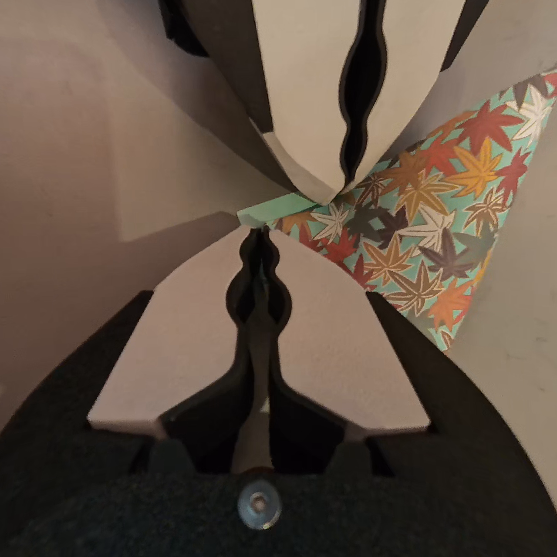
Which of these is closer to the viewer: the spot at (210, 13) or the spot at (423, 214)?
The spot at (210, 13).
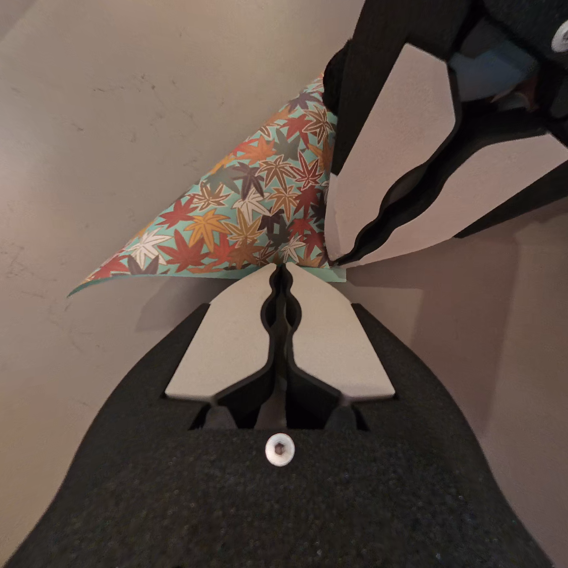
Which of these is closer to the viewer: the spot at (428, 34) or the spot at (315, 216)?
The spot at (428, 34).
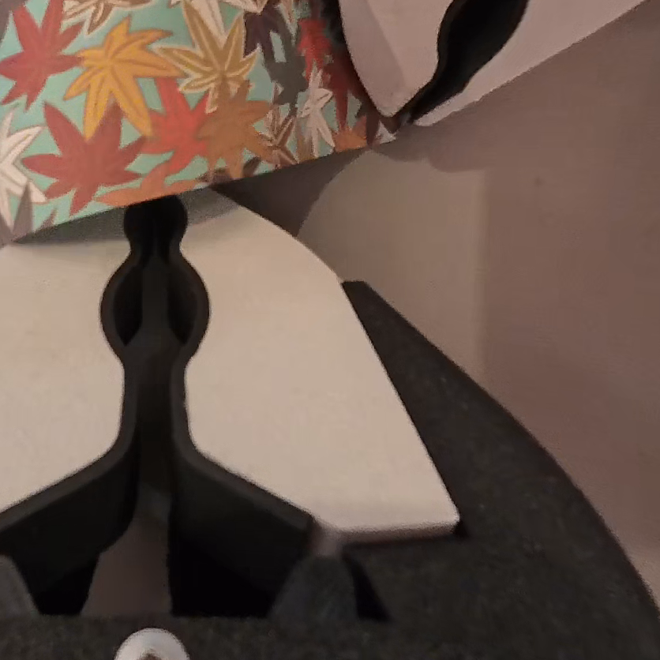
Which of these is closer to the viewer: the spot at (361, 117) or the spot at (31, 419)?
The spot at (31, 419).
